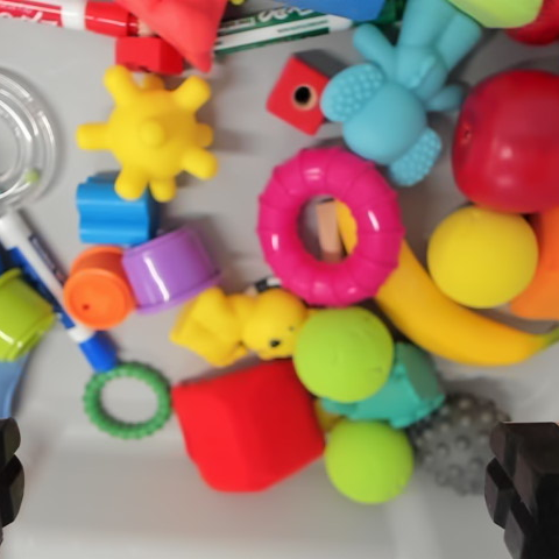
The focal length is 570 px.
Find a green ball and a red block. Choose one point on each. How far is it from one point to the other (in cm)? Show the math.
Green ball: at (369, 461), depth ≈ 38.6 cm
Red block: at (249, 422), depth ≈ 38.6 cm
Gap across the image ≈ 8.5 cm
Depth gap = 38.6 − 38.6 = 0.0 cm
Straight-line distance = √(gap across the image² + depth gap²) = √(8.5² + 0.0²) = 8.5 cm
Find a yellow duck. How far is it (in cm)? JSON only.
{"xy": [243, 326], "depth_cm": 37.7}
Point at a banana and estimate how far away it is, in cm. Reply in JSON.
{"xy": [447, 326], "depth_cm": 36.3}
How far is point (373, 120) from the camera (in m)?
0.311
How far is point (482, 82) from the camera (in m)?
0.311
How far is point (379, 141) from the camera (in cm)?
31.4
